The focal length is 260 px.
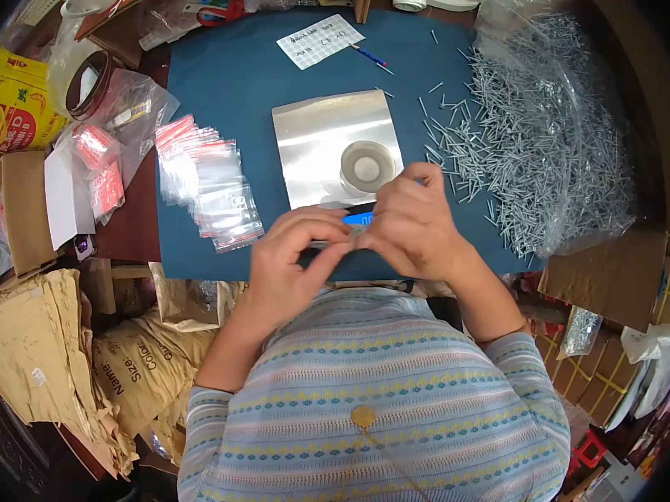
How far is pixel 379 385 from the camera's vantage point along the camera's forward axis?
7.42 inches

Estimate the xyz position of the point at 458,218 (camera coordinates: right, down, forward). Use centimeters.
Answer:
(19.9, -5.2, 37.9)

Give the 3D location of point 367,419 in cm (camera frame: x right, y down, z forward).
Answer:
(2.6, 13.1, 16.8)

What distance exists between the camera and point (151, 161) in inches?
13.38

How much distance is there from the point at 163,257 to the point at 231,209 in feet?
0.515

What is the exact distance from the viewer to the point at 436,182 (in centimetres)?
19.5

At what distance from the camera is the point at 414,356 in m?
0.202

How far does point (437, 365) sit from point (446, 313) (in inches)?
9.81

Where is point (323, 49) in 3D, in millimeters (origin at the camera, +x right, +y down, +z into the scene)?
(-16, -325, 321)

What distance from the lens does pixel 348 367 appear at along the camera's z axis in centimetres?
20.2

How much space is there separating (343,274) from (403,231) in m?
0.222

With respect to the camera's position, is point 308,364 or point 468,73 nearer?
point 308,364

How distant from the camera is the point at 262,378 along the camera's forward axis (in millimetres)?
205

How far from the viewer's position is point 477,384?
0.575 ft

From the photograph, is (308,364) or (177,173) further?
(177,173)

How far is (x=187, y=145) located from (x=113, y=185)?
0.173 m

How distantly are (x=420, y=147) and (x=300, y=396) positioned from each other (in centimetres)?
36.0

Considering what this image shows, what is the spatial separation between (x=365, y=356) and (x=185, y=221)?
0.333m

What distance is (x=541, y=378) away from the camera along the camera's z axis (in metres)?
0.185

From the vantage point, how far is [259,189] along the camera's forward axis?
0.346m
